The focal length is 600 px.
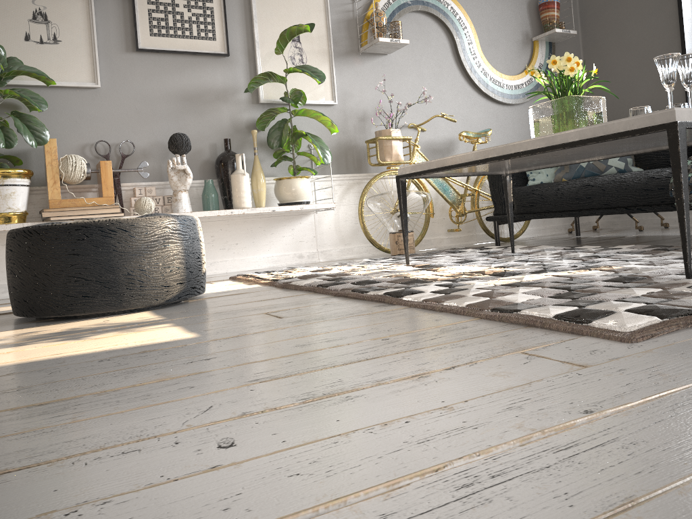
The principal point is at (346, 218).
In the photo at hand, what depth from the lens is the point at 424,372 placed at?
99 centimetres

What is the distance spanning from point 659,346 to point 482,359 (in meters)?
0.31

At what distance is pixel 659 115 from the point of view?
5.68ft

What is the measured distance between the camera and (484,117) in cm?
489

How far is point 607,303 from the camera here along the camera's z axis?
1354 millimetres

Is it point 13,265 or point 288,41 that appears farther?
point 288,41

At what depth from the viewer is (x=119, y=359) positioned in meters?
1.32

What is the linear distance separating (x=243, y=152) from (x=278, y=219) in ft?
1.64

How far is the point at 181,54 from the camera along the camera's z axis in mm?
3750

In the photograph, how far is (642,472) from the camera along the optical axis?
1.88 feet

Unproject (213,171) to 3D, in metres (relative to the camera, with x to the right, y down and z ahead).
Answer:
(-0.84, -0.30, 3.81)

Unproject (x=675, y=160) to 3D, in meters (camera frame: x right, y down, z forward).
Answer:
(0.93, -0.16, 1.69)

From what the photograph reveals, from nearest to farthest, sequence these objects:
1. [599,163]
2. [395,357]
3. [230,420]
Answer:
[230,420] → [395,357] → [599,163]

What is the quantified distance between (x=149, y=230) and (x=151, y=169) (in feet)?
5.26

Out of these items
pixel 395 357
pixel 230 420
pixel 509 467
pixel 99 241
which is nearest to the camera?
pixel 509 467

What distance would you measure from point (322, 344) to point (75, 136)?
2720mm

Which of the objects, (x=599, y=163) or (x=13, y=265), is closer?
(x=13, y=265)

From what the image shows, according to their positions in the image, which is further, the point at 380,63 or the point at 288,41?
the point at 380,63

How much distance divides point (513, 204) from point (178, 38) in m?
2.42

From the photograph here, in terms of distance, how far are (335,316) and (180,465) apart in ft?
3.27

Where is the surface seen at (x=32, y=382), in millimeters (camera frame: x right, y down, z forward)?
(-612, 319, 1168)

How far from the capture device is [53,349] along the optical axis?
1.52 meters

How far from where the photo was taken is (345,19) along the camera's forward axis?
4319mm
